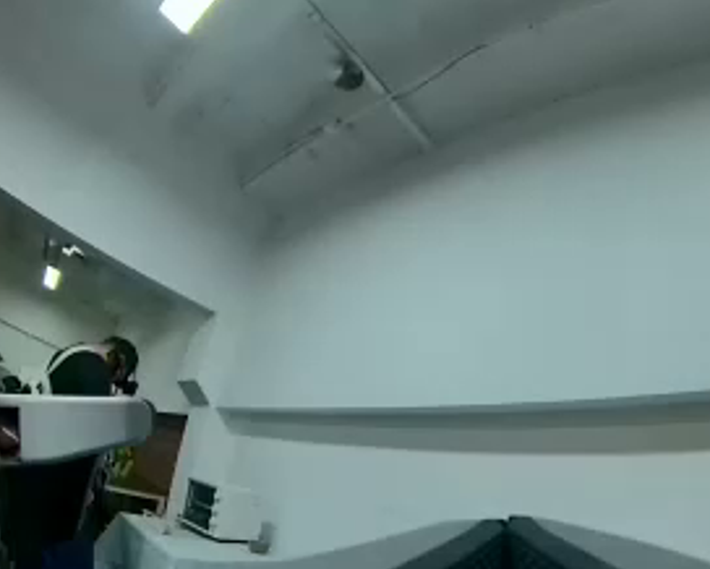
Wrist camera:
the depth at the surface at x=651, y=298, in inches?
38.5 in, roughly.
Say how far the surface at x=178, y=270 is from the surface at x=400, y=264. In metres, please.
Around 1.804 m.
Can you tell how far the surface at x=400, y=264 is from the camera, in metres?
The surface at x=400, y=264 sits about 2.014 m away.
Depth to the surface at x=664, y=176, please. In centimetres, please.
Around 113.8 cm.
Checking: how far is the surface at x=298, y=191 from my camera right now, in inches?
It's roughly 128.7 in from the lens.
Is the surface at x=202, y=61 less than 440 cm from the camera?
yes
